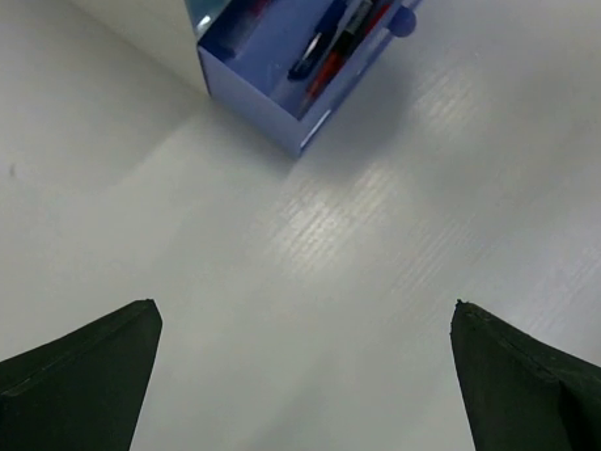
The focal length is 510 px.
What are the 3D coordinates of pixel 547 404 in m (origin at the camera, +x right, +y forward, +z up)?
(0.042, 0.083, -0.030)

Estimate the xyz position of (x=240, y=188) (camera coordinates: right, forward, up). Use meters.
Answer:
(-0.041, 0.356, 0.025)

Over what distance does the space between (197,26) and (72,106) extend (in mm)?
131

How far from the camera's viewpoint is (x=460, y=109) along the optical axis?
0.38m

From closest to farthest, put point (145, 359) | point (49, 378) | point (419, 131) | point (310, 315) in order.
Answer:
point (49, 378) < point (145, 359) < point (310, 315) < point (419, 131)

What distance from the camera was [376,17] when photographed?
1.232 ft

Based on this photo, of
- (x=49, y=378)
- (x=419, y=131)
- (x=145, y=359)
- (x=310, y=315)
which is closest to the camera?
(x=49, y=378)

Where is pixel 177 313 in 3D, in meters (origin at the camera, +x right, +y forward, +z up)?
(-0.081, 0.341, -0.059)

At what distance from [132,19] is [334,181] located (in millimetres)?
162

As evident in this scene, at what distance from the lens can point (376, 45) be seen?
33.6 cm

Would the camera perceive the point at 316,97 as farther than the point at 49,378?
Yes

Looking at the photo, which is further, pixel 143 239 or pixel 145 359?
pixel 143 239

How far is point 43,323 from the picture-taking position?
33.4cm

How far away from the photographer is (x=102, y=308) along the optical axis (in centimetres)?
33.8

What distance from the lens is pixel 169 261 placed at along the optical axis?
0.34 meters

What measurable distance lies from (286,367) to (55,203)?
7.38 inches

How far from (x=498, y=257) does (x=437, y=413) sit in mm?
118

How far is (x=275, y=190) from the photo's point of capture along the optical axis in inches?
14.07

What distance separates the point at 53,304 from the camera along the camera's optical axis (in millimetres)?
336

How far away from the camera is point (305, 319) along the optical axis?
34.5 cm

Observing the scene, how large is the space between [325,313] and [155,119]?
0.18 metres

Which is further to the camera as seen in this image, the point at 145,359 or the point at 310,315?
the point at 310,315

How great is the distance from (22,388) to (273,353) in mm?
263
